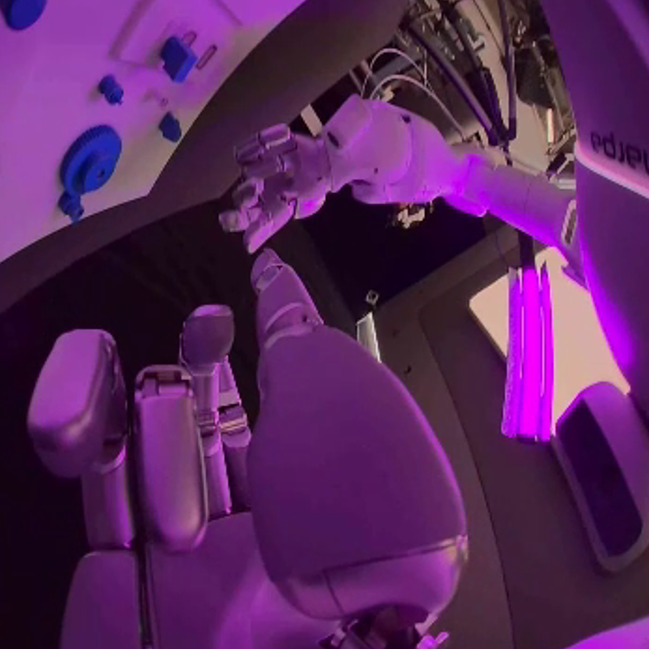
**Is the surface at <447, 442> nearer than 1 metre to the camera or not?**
no

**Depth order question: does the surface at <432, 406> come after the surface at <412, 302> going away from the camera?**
no

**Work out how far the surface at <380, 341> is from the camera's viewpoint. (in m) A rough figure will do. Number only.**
2.8

